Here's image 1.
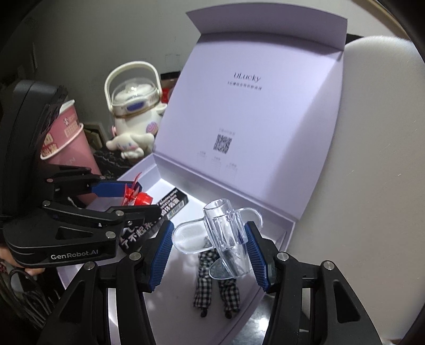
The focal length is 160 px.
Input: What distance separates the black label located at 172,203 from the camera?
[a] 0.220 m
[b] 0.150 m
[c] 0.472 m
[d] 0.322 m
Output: [a]
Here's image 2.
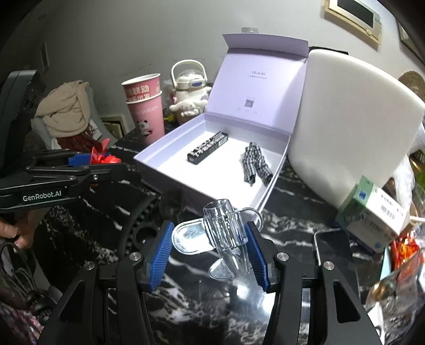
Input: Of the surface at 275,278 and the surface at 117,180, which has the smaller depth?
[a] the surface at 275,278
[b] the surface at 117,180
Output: [a]
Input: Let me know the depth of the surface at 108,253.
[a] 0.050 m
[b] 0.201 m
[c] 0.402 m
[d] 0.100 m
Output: [b]
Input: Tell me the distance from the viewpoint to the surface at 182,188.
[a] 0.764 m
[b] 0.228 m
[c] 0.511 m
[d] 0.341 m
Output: [b]
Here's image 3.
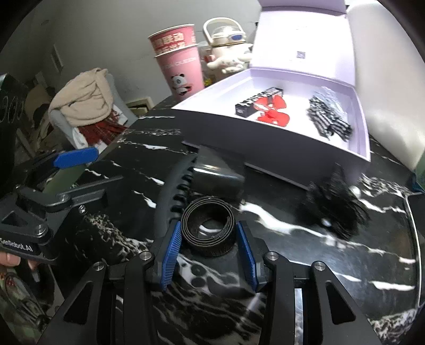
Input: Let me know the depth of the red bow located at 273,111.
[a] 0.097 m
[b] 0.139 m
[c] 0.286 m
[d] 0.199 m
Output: [d]
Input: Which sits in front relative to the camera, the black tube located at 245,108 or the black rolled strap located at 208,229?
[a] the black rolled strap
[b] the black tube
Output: [a]
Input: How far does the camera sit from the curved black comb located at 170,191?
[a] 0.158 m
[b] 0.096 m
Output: [a]
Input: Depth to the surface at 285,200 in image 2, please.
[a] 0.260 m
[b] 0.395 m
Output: [a]
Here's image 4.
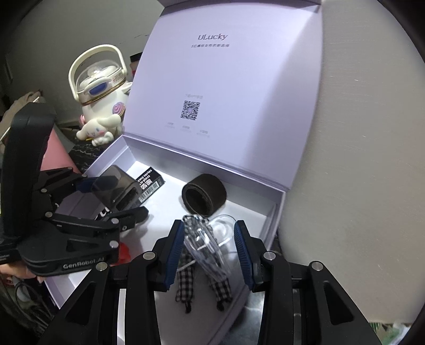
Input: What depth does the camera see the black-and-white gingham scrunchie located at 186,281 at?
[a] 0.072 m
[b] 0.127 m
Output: [b]
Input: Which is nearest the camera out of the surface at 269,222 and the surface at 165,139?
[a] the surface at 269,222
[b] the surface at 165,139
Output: [a]
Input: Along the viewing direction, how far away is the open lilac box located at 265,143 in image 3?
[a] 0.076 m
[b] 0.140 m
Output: [b]
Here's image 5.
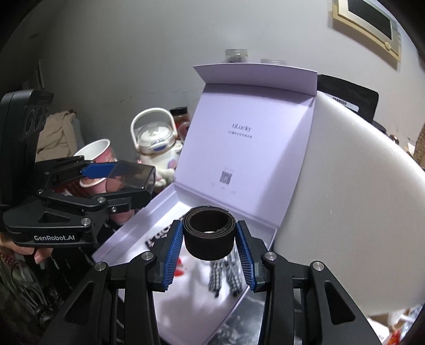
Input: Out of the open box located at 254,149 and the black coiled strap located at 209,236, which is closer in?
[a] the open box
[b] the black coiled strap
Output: [b]
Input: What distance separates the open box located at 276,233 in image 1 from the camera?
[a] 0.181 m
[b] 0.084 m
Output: [a]
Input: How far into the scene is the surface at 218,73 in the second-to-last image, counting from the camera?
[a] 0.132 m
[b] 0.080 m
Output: [a]
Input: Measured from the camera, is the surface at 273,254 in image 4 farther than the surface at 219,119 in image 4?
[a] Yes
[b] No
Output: [b]
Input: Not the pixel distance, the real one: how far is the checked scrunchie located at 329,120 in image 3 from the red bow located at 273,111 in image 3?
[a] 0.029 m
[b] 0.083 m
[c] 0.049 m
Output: [b]
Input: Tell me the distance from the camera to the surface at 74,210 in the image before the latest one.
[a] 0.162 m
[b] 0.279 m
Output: [a]
